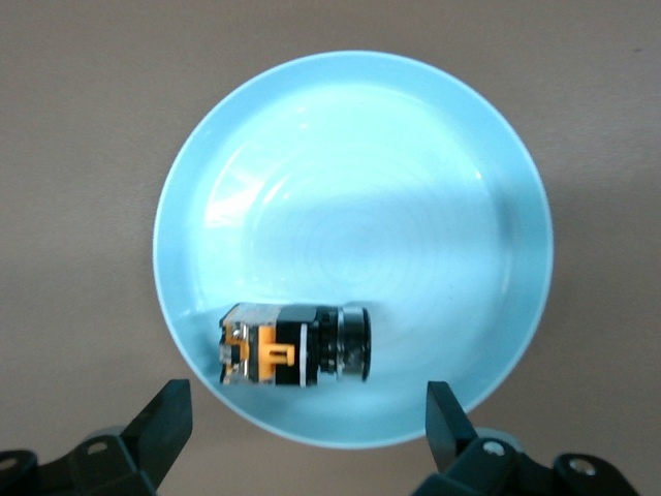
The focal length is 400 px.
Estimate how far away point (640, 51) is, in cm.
19.9
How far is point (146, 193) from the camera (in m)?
0.202
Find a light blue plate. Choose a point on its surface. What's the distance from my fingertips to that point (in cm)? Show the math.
Where the fingertips would meet: at (308, 403), depth ≈ 16.4 cm
Light blue plate: at (354, 176), depth ≈ 19.6 cm
Forward = object depth − fingertip depth = 19.6 − 16.4 = 3.2 cm
Right of the fingertips ≈ 2.1 cm
Down from the fingertips ≈ -10.0 cm
Total distance = √(forward² + right² + down²) = √(3.2² + 2.1² + (-10.0)²) = 10.7 cm
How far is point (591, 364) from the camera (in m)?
0.213
